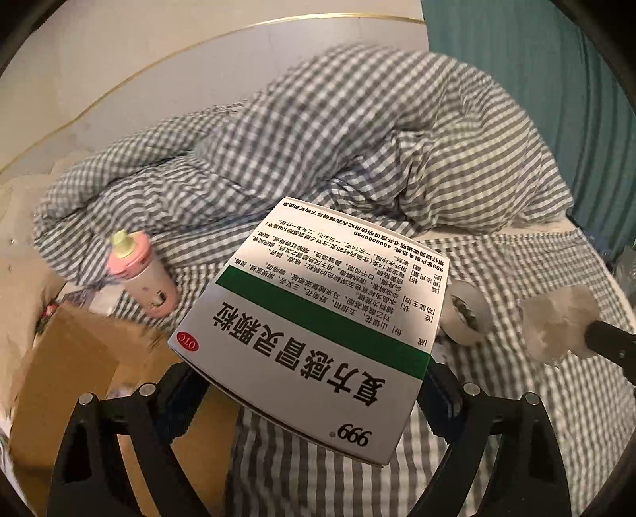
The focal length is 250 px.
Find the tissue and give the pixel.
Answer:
(557, 322)

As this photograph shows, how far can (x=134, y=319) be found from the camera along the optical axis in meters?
0.370

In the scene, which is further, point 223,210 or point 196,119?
point 196,119

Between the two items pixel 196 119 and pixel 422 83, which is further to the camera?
pixel 196 119

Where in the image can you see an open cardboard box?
[80, 358]

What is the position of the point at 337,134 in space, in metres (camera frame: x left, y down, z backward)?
(-0.038, -0.184, -0.290)

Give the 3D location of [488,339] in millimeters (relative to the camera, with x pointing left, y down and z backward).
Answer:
(-238, 89, -254)

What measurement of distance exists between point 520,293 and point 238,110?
1.685ft

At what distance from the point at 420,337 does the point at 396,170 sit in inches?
13.08

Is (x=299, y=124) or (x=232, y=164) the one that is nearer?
(x=299, y=124)

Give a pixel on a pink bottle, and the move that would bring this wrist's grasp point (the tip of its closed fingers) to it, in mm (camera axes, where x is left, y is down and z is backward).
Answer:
(139,274), offset (256, -31, -176)

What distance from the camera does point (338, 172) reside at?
387 mm

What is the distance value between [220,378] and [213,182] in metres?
0.342

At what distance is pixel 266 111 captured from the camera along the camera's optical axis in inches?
10.74

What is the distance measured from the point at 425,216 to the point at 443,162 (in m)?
0.094

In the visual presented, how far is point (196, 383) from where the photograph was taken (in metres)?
0.078

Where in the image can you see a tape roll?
(467, 316)

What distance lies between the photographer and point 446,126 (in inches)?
11.91

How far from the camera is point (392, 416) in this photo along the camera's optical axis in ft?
0.189

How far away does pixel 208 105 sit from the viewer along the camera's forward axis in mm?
918

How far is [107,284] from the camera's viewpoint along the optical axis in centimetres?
43.4
